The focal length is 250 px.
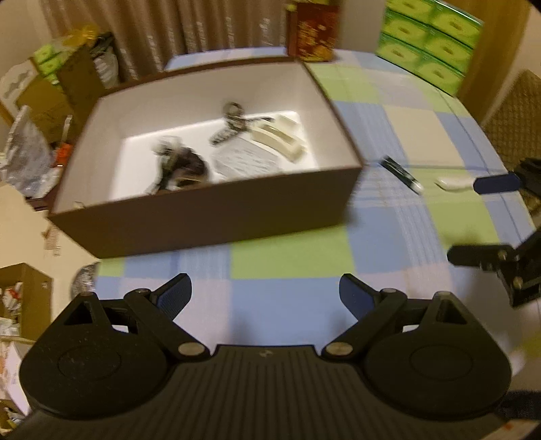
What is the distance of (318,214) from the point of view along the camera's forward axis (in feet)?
0.927

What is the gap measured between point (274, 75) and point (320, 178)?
0.242 metres

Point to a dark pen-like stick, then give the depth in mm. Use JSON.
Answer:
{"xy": [400, 174], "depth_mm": 354}

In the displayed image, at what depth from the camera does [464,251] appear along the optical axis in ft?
0.494

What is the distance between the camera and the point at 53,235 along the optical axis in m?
0.626

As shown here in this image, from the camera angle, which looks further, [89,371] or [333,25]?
[333,25]

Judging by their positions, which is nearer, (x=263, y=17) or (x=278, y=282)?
(x=278, y=282)

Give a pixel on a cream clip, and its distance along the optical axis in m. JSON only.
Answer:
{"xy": [277, 140], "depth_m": 0.364}

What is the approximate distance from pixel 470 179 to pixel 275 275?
38.8 centimetres

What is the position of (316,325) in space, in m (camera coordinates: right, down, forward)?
(0.056, 0.120, 0.253)

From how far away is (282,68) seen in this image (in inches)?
14.00

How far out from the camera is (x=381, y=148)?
39.2 cm

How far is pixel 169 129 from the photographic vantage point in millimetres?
421

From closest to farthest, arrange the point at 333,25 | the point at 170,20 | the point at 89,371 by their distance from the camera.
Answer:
1. the point at 89,371
2. the point at 333,25
3. the point at 170,20

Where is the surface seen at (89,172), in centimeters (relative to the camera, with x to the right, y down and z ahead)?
(-25.4, -6.2, 29.6)

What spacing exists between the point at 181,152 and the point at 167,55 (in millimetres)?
1348

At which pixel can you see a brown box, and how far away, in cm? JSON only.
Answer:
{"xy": [210, 216], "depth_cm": 25.0}

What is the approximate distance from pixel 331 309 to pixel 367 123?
1.129 feet

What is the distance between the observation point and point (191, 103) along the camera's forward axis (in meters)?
0.385

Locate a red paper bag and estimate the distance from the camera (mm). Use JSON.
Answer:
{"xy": [312, 32], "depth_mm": 467}

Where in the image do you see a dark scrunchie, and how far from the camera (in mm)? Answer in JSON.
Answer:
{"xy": [189, 164], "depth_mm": 341}

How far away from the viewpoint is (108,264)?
292 mm
